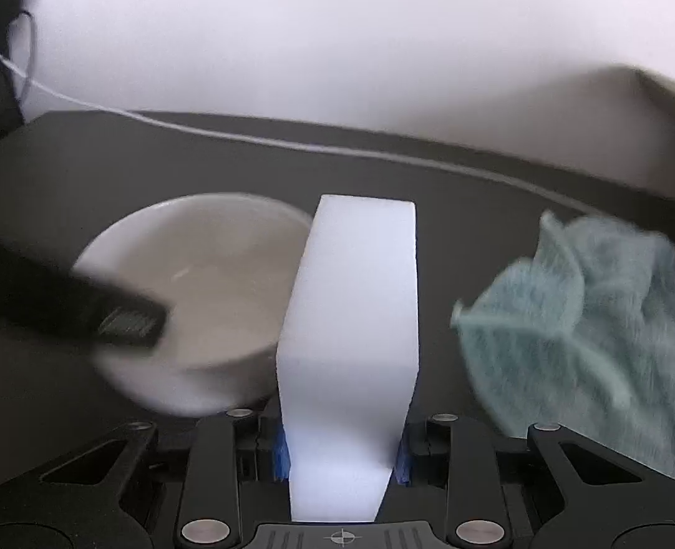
What's the depth of the spot at pixel (x=556, y=79) in this frame?
Answer: 383 mm
Work out whether the spot at pixel (x=17, y=234) or the spot at pixel (x=36, y=484) is the more distant one.
Answer: the spot at pixel (x=17, y=234)
depth check: the spot at pixel (x=444, y=181) vs the spot at pixel (x=290, y=120), which is farther
Answer: the spot at pixel (x=290, y=120)
